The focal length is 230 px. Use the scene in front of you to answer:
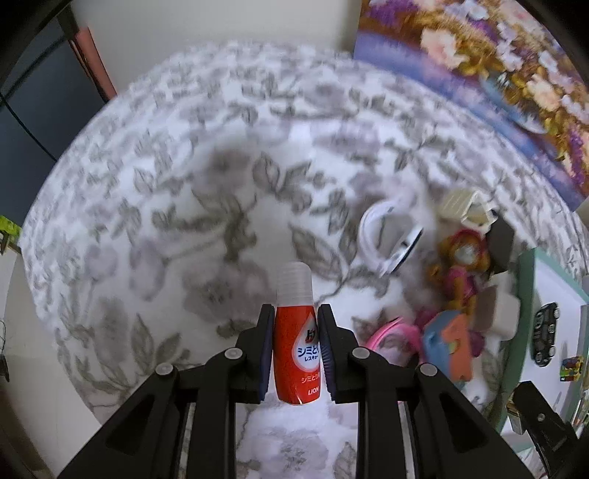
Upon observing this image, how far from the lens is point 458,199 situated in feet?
0.509

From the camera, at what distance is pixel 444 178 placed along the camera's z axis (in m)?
0.197

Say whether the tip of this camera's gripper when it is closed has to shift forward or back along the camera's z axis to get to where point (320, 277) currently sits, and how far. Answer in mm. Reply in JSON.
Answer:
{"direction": "forward", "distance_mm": 41}

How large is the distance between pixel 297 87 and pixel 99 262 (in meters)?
0.335

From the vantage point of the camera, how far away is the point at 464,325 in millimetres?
119

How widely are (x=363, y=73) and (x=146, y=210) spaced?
37.6 cm

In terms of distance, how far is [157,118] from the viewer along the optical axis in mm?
255

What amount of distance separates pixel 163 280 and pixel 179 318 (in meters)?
0.037

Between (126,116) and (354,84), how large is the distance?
1.305ft

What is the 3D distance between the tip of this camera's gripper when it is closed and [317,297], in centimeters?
4.0

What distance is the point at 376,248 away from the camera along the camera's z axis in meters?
0.177

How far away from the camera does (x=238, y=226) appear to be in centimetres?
18.7

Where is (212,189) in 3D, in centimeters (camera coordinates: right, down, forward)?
(-7.7, -6.1, 20.0)

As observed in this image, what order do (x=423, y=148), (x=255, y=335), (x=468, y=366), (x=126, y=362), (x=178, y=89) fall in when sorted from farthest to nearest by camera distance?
(x=178, y=89)
(x=423, y=148)
(x=126, y=362)
(x=468, y=366)
(x=255, y=335)

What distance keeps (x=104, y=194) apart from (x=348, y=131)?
310mm

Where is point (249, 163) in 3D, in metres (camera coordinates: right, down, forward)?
(-0.044, -0.089, 0.209)

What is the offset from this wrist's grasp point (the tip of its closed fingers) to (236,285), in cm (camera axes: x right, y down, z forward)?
(-4.4, -1.0, 4.0)

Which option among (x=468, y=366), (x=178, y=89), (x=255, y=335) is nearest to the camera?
(x=255, y=335)

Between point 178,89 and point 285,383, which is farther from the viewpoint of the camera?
point 178,89

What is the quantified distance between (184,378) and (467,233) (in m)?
0.208

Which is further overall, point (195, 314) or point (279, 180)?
point (279, 180)

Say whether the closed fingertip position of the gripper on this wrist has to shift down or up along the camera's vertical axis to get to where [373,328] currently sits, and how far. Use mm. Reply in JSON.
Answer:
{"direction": "down", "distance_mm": 22}

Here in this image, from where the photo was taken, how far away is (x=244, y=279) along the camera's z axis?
17.2 cm

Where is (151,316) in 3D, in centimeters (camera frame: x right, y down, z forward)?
(-12.4, 5.5, 16.3)

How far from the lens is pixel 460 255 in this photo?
145 mm

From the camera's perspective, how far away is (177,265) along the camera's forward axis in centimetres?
17.7

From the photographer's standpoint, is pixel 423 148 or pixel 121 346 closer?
pixel 121 346
